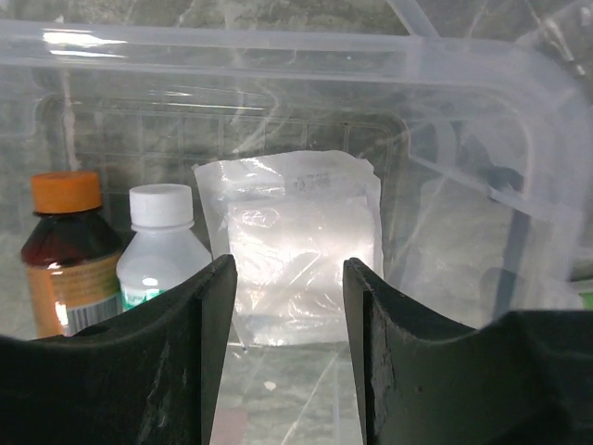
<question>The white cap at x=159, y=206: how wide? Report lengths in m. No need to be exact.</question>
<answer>0.03 m</answer>
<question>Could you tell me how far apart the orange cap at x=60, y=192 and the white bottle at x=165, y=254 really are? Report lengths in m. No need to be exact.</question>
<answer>0.06 m</answer>
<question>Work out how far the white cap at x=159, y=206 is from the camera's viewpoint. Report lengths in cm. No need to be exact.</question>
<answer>17 cm</answer>
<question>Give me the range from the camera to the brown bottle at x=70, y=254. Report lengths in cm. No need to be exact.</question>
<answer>17 cm</answer>
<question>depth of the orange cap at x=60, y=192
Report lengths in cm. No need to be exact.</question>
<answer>17 cm</answer>
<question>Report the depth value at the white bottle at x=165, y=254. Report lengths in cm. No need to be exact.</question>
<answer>17 cm</answer>
